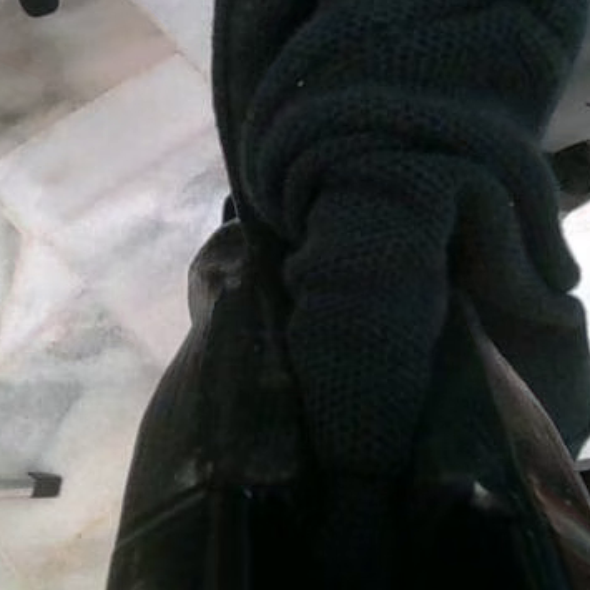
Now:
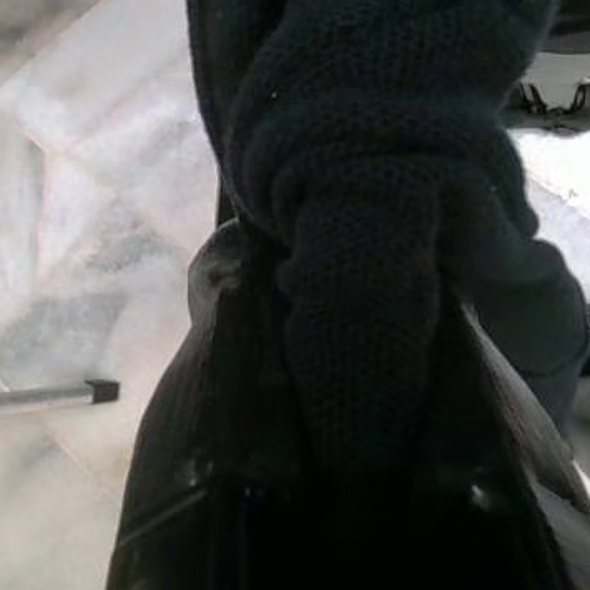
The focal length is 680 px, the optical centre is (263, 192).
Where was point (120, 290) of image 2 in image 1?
[77, 380]
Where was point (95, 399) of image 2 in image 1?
[35, 493]
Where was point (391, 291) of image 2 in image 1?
on the gripper
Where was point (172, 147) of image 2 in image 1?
[146, 244]
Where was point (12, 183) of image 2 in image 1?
out of view
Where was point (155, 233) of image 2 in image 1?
[119, 327]
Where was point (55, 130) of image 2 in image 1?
[35, 215]
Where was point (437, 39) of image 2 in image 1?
on the gripper
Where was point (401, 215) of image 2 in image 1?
on the gripper
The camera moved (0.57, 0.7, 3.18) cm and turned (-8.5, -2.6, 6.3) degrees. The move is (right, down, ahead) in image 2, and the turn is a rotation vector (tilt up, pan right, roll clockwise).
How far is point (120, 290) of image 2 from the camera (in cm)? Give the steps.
In image 1: (77, 380)
Lens distortion: small
Corrected for the turn = (77, 380) rotated by (8.5, 2.6, -6.3) degrees = (130, 290)
Shift in x = 130 - 120 = 10 px
Pixels from centre = 130 - 263 = -133 px
Depth = (focal length · move right - pixels from centre · move ahead) / shift = (680 · 0.57 - (-133) · 3.18) / 10 = (387.6 - (-422.94)) / 10 = 810.54 / 10 = 81.1 cm
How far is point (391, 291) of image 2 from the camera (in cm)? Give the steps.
In image 1: it moves with the camera, so can't triangulate
Estimated depth ≈ 6.1 cm
